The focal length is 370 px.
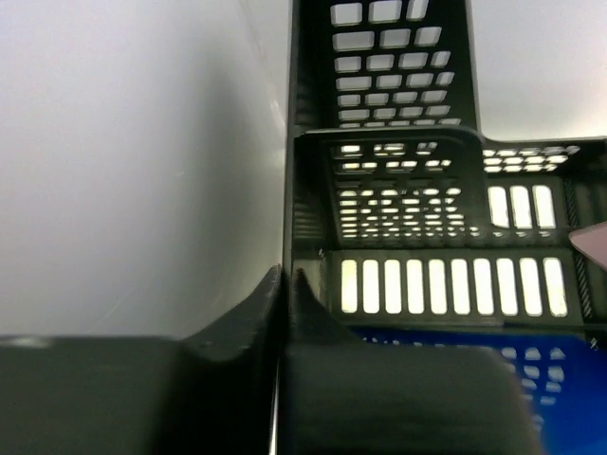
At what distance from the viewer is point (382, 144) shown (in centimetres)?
18.5

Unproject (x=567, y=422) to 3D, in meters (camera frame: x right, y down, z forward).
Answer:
(0.216, 0.157, 0.299)

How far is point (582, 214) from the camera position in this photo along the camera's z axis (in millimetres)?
365

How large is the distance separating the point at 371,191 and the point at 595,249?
0.23 metres

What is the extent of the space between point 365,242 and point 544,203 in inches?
7.55

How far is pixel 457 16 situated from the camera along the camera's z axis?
19.9cm

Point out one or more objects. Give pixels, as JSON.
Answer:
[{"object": "pale wall", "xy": [142, 142]}]

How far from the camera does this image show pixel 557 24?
0.25m

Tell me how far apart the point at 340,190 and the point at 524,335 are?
24.0cm

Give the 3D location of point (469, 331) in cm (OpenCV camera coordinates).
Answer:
(15.8, 9.6, 35.0)

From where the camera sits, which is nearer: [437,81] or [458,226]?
[437,81]

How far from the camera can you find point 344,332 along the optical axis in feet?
0.28

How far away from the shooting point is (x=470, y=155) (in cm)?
19.2

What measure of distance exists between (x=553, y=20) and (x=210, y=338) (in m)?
0.30

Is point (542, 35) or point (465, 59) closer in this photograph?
point (465, 59)

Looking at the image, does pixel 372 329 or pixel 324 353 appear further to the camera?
pixel 372 329

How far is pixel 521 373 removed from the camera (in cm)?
32.2

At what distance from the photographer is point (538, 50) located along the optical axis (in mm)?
273
